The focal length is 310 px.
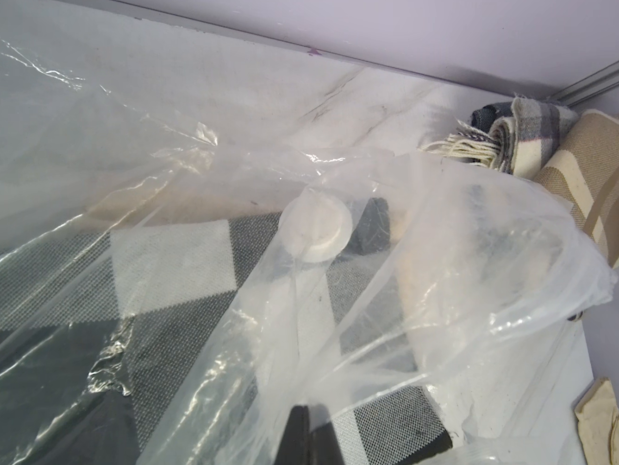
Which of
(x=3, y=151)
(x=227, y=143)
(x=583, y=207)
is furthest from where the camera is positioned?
(x=583, y=207)

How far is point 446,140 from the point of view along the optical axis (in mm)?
404

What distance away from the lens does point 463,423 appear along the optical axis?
36.5cm

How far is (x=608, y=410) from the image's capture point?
52.2 centimetres

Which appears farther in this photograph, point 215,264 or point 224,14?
point 224,14

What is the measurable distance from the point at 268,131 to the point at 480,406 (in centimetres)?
40.8

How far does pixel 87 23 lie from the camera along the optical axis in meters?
0.255

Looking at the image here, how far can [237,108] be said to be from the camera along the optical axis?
30.0 cm

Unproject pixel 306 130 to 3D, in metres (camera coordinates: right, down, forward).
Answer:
(-0.002, -0.100, 0.331)

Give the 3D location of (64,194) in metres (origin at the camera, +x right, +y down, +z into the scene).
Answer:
(-0.177, -0.025, 0.229)

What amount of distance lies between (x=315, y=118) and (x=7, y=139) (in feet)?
0.823

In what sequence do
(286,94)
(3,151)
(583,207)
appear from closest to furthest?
1. (3,151)
2. (286,94)
3. (583,207)

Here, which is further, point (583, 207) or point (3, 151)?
point (583, 207)

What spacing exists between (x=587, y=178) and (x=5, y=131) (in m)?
0.603

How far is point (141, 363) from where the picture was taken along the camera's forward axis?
7.83 inches

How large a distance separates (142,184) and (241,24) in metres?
0.190

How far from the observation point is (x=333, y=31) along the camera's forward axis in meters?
0.349

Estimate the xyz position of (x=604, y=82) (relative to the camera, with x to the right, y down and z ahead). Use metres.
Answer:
(0.494, -0.233, 0.520)

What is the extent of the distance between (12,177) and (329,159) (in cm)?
25.9

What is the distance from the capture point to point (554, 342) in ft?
1.603

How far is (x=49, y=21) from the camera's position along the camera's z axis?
244 millimetres

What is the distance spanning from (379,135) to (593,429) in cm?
57.7

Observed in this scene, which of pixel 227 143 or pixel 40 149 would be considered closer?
pixel 40 149
